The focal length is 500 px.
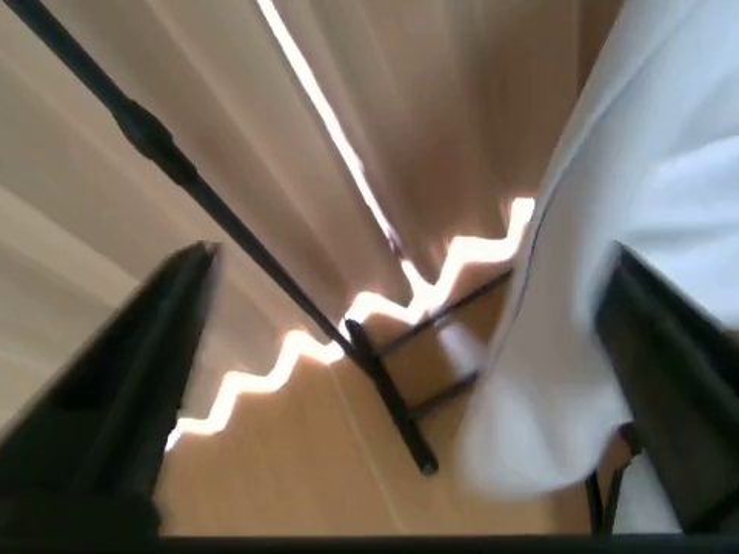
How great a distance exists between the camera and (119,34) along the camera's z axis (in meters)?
0.517

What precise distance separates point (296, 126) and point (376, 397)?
2.151ft

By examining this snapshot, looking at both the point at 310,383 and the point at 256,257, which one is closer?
the point at 256,257

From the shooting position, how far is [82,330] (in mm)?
846

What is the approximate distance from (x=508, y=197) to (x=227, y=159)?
622 mm

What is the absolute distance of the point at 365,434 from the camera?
111.4 centimetres

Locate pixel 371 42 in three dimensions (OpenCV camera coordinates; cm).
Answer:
(0.2, -30.8, 65.8)

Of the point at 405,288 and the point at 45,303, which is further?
the point at 405,288

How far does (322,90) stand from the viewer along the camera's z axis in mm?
673

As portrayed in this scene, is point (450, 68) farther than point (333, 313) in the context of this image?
No

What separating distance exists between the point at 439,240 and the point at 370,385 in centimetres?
36.4

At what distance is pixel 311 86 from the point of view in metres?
0.661

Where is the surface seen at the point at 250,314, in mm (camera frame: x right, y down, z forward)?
(-245, 76, 1023)

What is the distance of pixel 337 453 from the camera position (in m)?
1.116

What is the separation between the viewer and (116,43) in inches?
20.38

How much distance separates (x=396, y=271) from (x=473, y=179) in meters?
0.253

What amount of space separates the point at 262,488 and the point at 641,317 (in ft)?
3.770

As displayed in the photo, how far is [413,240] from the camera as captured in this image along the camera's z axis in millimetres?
1029

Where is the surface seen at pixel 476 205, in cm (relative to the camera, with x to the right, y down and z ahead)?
(21.9, -14.8, 104.4)

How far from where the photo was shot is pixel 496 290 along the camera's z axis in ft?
3.736

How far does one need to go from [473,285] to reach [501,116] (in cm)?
41.0
